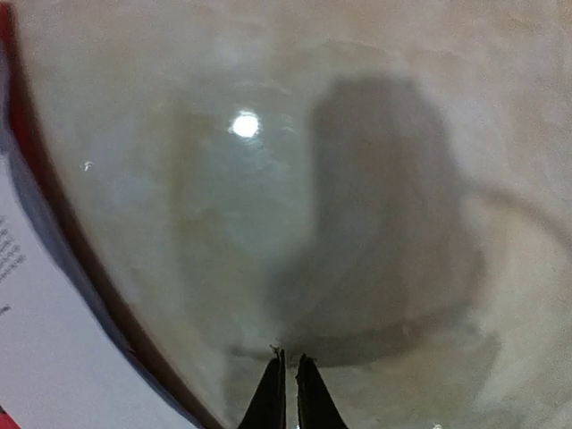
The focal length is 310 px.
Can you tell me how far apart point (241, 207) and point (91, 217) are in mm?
51

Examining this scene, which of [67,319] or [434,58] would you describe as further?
[67,319]

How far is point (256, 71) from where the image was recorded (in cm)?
7.6

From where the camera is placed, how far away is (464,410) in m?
0.100

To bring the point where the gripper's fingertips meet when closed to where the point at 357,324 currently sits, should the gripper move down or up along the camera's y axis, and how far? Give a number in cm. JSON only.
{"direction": "up", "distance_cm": 1.9}

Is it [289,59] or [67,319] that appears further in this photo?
[67,319]

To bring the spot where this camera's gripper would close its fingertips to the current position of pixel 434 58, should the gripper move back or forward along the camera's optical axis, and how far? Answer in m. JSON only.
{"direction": "back", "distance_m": 0.022}

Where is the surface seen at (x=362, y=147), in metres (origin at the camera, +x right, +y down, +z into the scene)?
(0.020, -0.017, 0.078)

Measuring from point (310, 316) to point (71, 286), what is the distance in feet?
0.280

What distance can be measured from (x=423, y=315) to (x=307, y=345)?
38mm

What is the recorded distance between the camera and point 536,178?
7.6cm

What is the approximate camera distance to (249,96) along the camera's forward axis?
77mm

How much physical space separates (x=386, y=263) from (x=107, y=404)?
5.67 inches

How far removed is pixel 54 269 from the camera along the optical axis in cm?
8.8

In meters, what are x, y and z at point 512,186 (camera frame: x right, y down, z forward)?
(0.070, -0.009, 0.077)

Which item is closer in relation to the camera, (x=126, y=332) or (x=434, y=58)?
(x=434, y=58)

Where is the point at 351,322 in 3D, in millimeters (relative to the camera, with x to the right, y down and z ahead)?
(19, 32, 86)

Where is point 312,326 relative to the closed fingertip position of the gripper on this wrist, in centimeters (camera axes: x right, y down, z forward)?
(0.6, -1.9, -0.6)

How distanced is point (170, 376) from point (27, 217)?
0.260 ft

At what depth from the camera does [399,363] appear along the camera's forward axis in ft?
0.297

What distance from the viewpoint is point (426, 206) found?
81mm

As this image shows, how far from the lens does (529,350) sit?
9.2 centimetres

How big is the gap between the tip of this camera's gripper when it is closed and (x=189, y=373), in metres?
0.037

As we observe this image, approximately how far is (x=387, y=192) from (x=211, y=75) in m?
0.058

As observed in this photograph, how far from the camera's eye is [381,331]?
86mm
